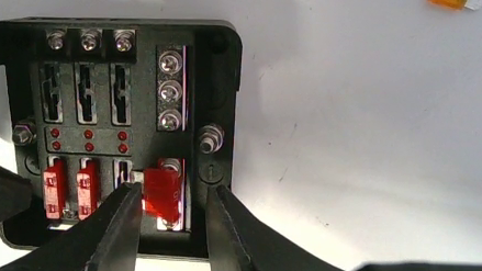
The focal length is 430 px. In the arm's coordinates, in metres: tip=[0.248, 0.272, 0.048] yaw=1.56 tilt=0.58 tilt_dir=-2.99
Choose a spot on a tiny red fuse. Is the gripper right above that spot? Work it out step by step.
Tiny red fuse: at (161, 182)
Going straight down, the gripper lands at: (167, 185)
Offset right in the picture: about -0.002 m
Offset up in the picture: about 0.001 m
Picture right, in the arm's axes = (cos(yaw), sin(yaw)) = (cos(1.56), sin(1.56)) = (0.011, 1.000)
Picture up, in the arm's axes = (-sin(yaw), cos(yaw)) = (-1.000, 0.011)
Move = offset right * picture right + offset up * picture up = -0.002 * (0.011, 1.000) + 0.001 * (-1.000, 0.011) = (-0.001, -0.002) m
New position = tip + move = (0.248, 0.272) + (-0.001, -0.002) = (0.247, 0.270) m
Distance to move = sqrt((-0.001)^2 + (-0.002)^2) = 0.002 m
Lined up (within 0.02 m)? 0.002 < 0.02, so yes
